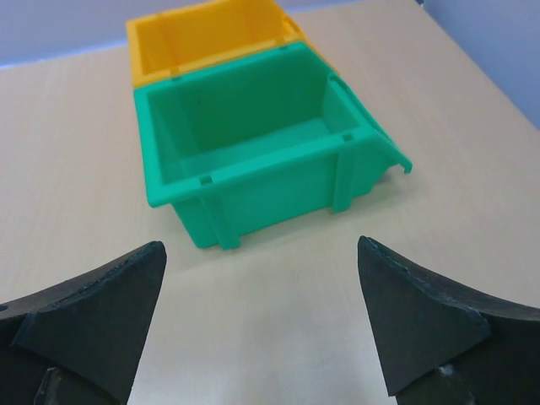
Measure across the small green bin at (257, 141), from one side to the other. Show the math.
Real size ~ 13.3 cm
Opposite edges: (241, 58), (291, 218)
Apparent size = sqrt((291 - 241)**2 + (218 - 58)**2) = 168 px
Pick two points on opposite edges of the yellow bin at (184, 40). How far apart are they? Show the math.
Real size ~ 15.8 cm
Opposite edges: (130, 53), (291, 20)
Apparent size = sqrt((291 - 130)**2 + (53 - 20)**2) = 164 px
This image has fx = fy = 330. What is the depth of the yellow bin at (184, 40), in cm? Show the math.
Distance = focal length * real size / apparent size = 330 * 15.8 / 164 = 31.8 cm
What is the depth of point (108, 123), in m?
0.36
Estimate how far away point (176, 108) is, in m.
0.27
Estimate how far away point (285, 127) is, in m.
0.32
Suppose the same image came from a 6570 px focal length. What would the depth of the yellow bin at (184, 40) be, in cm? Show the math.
Distance = focal length * real size / apparent size = 6570 * 15.8 / 164 = 633.0 cm
